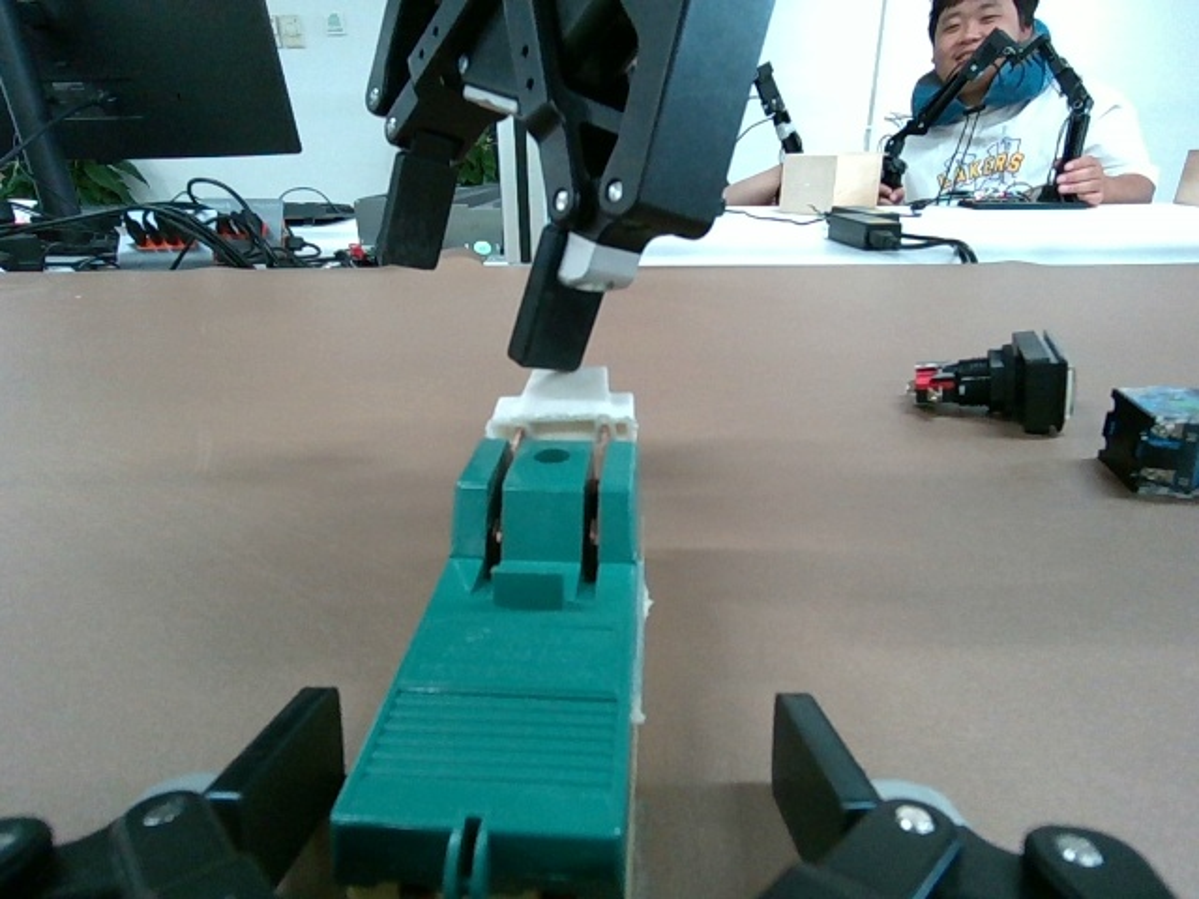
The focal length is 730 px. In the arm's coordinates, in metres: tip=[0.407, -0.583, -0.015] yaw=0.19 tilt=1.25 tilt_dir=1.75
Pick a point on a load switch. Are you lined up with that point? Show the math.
Load switch: pixel (534, 693)
Where the gripper would land if lowered straight down: (559, 732)
Gap right in the picture ≈ -0.001 m
Gap up in the picture ≈ -0.028 m, ignoring height (the point only appears above the landing spot because of the viewpoint)
Picture right, in the arm's axes = (cos(yaw), sin(yaw)) = (cos(0.19), sin(0.19)) = (0.982, 0.189)
Picture up, in the arm's axes = (-sin(yaw), cos(yaw)) = (-0.189, 0.982)
Move = gap right × picture right + gap up × picture up = -0.001 × (0.982, 0.189) + (-0.028) × (-0.189, 0.982) = (0.004, -0.028) m
Target = tip + move = (0.407, -0.583) + (0.004, -0.028) = (0.411, -0.611) m
Length of the move = √(0.004² + (-0.028)²) = 0.028 m
Lined up (within 0.02 m)? 0.028 ≥ 0.02, so no
